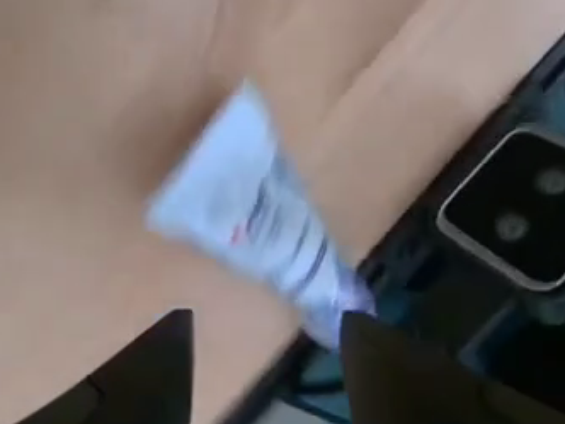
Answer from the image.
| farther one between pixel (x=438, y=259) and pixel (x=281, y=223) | pixel (x=438, y=259) |
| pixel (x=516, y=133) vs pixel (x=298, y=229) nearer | pixel (x=298, y=229) |
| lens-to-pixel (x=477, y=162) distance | 17.9 cm |
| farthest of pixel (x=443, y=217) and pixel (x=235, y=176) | pixel (x=443, y=217) |
